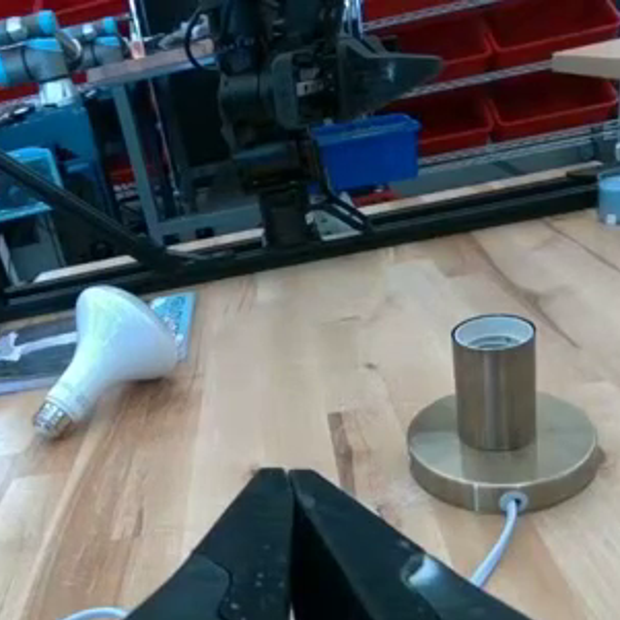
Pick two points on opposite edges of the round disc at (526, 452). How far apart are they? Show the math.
Real span: about 8.9 cm
Edges: (411, 455), (600, 451)
Apparent span = sqrt((600 - 411)^2 + (455 - 451)^2) = 189 px
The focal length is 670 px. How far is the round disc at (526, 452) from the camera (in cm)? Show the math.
Depth = focal length * real span / apparent span = 670 * 8.9 / 189 = 31.6 cm
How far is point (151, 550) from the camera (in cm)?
35.4
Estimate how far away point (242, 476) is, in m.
0.40
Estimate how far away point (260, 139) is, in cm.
64.7
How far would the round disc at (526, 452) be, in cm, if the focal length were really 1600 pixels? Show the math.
Depth = focal length * real span / apparent span = 1600 * 8.9 / 189 = 75.3 cm
